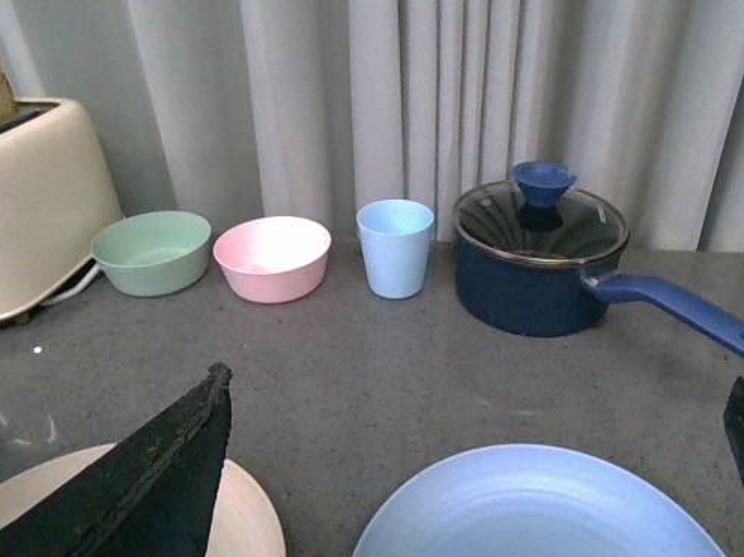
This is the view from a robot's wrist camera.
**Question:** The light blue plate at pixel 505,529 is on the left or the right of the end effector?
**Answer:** Right, no doubt.

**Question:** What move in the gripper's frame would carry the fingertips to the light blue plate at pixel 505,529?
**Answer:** The gripper should go 43 mm to the right, 265 mm down and 164 mm forward.

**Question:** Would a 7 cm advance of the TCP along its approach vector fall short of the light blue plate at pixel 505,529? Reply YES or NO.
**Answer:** YES

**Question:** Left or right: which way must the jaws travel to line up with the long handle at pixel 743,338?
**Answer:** The long handle at pixel 743,338? right.

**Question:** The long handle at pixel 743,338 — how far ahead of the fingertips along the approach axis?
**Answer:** About 255 mm, forward only.

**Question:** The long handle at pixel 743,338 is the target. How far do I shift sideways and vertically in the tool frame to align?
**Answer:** The in-plane displacement from the gripper axis to the long handle at pixel 743,338 amounts to 212 mm to the right and 184 mm down.

